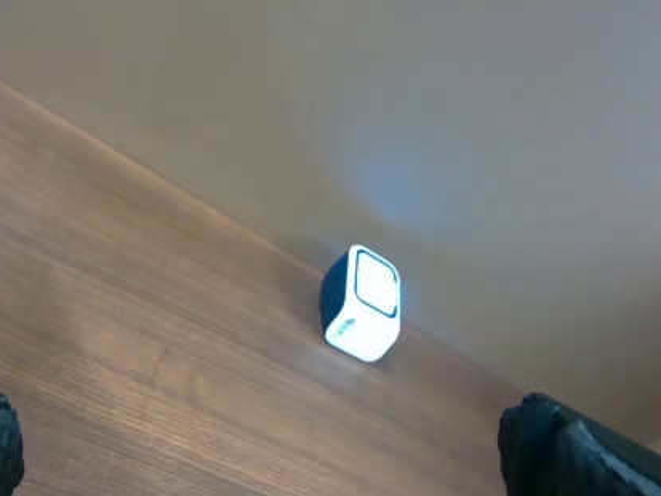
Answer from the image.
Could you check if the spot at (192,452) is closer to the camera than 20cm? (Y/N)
N

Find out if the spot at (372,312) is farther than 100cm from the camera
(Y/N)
N

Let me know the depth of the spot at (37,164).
51.5cm

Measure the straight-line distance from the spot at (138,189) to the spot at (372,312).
31.8cm

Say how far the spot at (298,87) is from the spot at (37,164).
30.6cm

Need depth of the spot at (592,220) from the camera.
75.4cm

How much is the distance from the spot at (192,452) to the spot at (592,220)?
61.7cm

